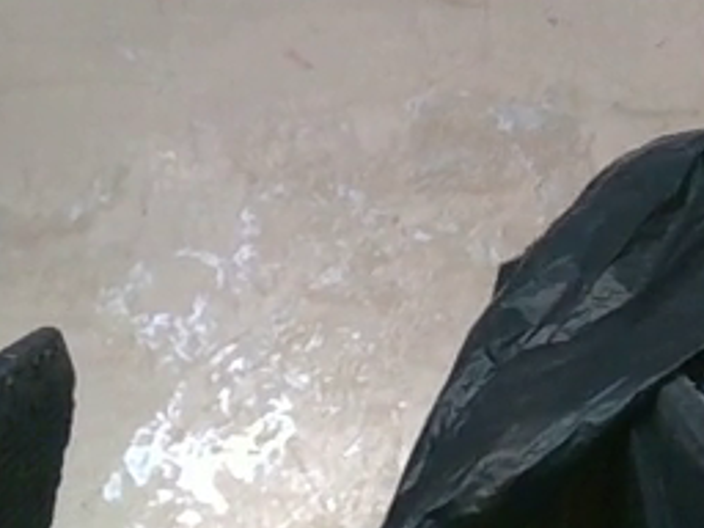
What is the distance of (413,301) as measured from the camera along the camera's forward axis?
0.467m

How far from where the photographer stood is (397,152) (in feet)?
1.558

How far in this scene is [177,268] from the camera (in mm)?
482

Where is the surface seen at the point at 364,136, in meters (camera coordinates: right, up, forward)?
(0.005, 0.053, 0.478)

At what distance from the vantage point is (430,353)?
0.464 meters

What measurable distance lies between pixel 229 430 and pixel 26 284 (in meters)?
0.104

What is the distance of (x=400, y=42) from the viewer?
0.479 meters

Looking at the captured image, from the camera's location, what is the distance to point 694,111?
0.459m

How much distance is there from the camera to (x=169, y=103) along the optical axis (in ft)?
1.610

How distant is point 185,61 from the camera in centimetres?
49.2

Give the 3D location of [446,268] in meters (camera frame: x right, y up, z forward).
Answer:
(0.038, -0.001, 0.467)

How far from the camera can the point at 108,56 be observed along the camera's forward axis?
497 millimetres

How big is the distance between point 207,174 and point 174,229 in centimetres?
2.6

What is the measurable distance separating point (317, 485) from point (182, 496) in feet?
0.173

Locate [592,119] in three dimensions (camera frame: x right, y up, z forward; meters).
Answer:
(0.096, 0.058, 0.464)
